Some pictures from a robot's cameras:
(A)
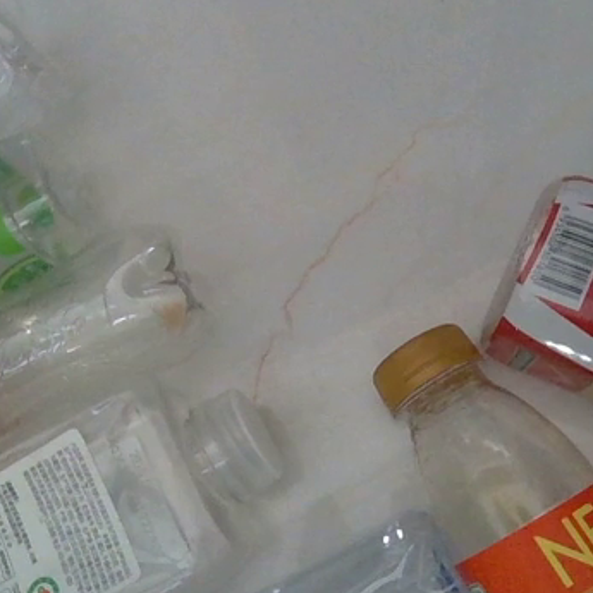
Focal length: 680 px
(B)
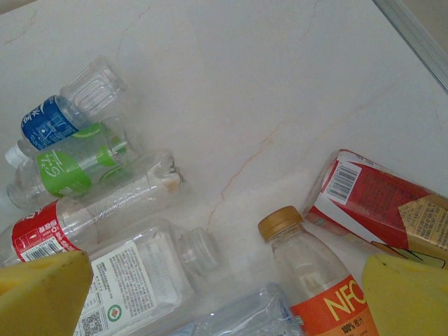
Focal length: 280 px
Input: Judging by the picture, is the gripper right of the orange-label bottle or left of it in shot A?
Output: Left.
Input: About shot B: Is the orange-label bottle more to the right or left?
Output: Right.
